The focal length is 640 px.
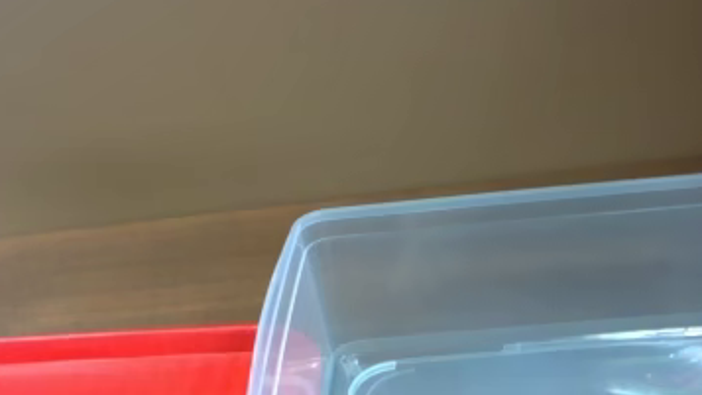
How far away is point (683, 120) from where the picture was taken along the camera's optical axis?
611 mm

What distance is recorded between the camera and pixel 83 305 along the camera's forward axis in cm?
49.2

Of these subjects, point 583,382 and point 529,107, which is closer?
point 583,382

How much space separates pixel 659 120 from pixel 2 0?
0.61 m

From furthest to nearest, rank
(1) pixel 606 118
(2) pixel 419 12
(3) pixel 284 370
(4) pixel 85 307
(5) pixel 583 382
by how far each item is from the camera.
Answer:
(1) pixel 606 118, (2) pixel 419 12, (4) pixel 85 307, (5) pixel 583 382, (3) pixel 284 370

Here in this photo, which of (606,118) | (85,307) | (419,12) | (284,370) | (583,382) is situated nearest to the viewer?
(284,370)

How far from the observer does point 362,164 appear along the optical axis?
2.043 ft

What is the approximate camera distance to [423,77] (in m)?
0.59

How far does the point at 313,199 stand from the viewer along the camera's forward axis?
632 mm

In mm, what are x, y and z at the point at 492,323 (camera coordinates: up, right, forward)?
(-76, 85, 388)

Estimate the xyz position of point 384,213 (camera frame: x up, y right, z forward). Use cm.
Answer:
(-0.9, 1.8, 35.6)

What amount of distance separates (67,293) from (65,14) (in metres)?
0.25

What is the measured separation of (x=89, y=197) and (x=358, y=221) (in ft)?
1.26

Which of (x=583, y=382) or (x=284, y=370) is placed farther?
(x=583, y=382)

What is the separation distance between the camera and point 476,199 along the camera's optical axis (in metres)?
0.36

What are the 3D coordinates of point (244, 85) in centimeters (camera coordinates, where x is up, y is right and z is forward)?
(10.3, -9.8, 58.6)

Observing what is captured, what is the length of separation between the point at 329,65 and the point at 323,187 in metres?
0.12

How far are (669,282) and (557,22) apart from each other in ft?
0.92

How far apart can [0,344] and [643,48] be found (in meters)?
0.58

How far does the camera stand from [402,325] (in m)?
0.39

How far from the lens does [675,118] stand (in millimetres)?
610

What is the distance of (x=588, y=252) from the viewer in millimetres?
364
